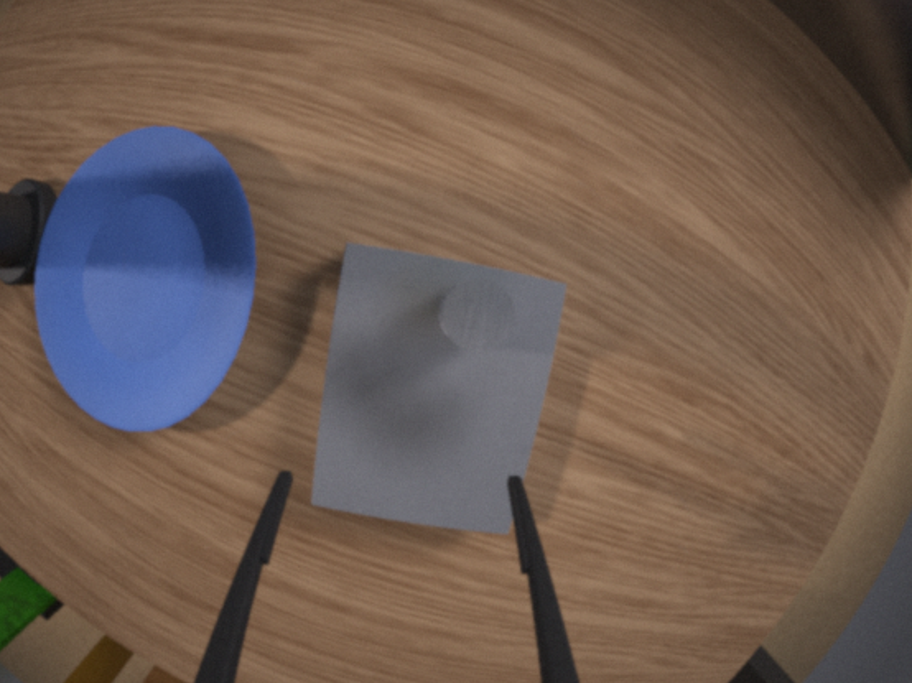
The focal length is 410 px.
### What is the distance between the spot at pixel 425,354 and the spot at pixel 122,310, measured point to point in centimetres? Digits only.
21

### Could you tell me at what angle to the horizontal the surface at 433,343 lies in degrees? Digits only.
0

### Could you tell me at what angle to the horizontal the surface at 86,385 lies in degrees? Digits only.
25

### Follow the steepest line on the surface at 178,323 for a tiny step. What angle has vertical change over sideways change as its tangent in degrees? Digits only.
0

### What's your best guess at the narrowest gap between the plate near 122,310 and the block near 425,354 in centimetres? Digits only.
5

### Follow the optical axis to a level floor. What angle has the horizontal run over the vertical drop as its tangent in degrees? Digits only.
7

